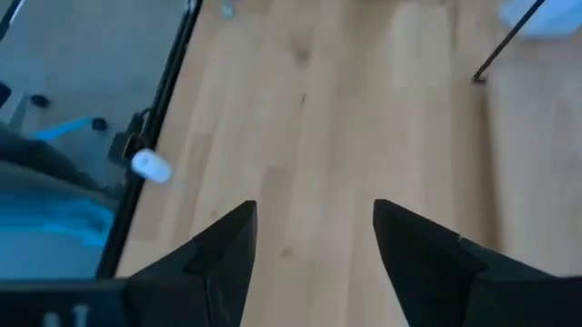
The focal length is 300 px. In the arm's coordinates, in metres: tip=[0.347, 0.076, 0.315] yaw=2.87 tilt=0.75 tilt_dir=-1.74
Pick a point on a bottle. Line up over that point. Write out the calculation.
Bottle: pixel (149, 167)
Where the gripper would land: (320, 262)
Offset right in the image ≈ -0.240 m
Offset up in the image ≈ 0.125 m
Image right, in the arm's axes = (cos(yaw), sin(yaw)) = (cos(2.87), sin(2.87)) = (-0.963, 0.268)
Image up, in the arm's axes = (-sin(yaw), cos(yaw)) = (-0.268, -0.963)
Move = offset right × image right + offset up × image up = -0.240 × (-0.963, 0.268) + 0.125 × (-0.268, -0.963) = (0.198, -0.185) m
New position = tip + move = (0.347, 0.076) + (0.198, -0.185) = (0.545, -0.109) m
Distance to move = √(0.198² + (-0.185)²) = 0.271 m
Already lined up (within 0.02 m)? 0.271 ≥ 0.02, so no
